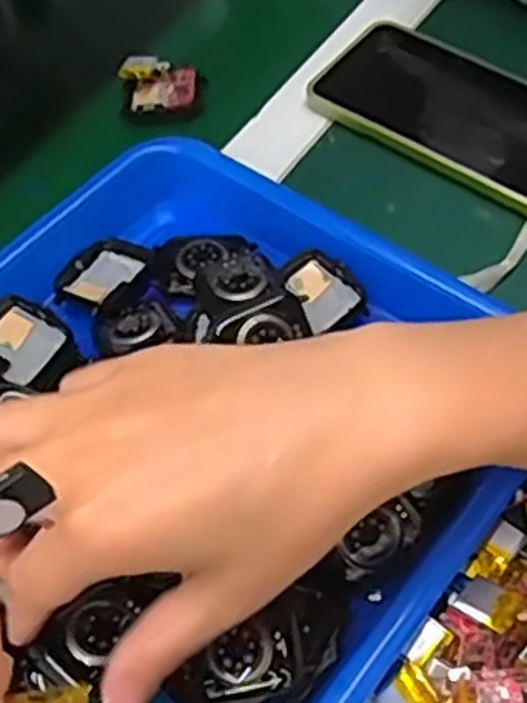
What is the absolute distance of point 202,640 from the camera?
0.262m

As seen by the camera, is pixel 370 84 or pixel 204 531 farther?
pixel 370 84

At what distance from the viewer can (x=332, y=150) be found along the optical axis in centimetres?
48.1

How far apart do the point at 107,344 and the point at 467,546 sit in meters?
0.171

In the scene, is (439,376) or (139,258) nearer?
(439,376)

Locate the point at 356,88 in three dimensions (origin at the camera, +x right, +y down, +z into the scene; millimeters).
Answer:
(65, -183, 627)

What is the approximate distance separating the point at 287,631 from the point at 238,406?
0.099m

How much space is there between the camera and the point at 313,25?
3.283ft

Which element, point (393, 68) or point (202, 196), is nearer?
point (202, 196)

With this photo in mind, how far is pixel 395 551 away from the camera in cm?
32.7

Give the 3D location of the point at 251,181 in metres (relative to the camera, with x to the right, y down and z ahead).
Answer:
(-0.005, -0.081, 0.427)

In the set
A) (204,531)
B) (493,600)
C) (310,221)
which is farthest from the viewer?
(310,221)

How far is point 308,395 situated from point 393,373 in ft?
0.080

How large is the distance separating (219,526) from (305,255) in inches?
7.84

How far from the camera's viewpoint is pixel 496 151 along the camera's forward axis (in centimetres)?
58.4

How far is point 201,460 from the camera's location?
0.786 feet

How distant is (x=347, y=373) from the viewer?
0.246 metres

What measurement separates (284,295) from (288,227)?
2.05 inches

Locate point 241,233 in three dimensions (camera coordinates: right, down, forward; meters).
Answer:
(-0.011, -0.057, 0.435)

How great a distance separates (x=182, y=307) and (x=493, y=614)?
0.187m

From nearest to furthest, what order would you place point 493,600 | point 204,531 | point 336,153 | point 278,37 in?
point 204,531 < point 493,600 < point 336,153 < point 278,37

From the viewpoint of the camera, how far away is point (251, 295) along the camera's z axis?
384mm

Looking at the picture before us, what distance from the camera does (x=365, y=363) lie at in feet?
0.814
